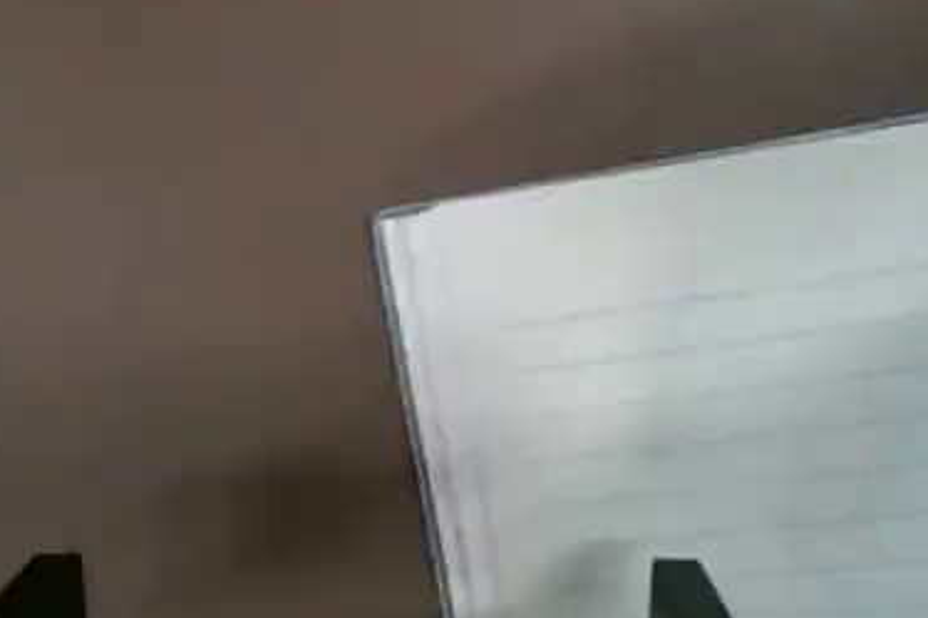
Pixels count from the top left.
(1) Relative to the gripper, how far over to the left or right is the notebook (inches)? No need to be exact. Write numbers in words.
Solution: three inches right
